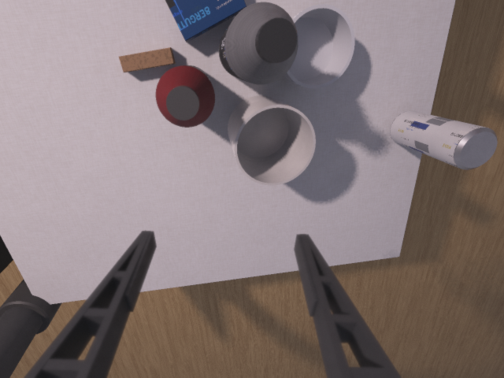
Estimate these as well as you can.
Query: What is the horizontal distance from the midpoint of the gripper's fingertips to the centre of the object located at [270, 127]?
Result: 78 millimetres
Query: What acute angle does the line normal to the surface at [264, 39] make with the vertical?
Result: 0°
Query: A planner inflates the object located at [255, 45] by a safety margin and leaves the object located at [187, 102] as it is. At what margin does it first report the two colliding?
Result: 25 millimetres
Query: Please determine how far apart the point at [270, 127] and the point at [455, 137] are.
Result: 232 millimetres
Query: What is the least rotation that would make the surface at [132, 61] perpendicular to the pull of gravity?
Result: 0°
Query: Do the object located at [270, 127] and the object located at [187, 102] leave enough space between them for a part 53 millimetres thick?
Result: No
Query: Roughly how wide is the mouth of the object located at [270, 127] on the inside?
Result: 93 millimetres
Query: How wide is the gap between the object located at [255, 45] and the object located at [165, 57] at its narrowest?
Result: 61 millimetres
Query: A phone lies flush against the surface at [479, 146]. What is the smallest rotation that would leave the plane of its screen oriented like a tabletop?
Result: 0°
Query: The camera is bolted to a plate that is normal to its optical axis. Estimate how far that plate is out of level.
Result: 26°
